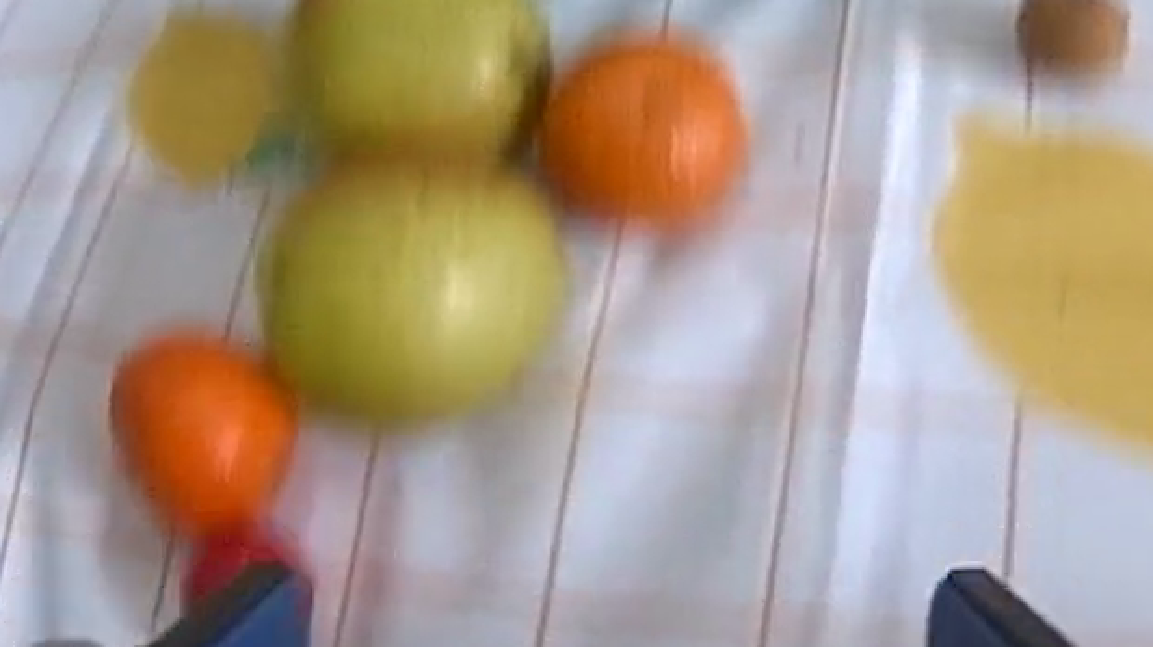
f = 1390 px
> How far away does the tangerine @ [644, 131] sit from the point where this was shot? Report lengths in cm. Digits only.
31.1
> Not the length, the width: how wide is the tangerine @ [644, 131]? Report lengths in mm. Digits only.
48
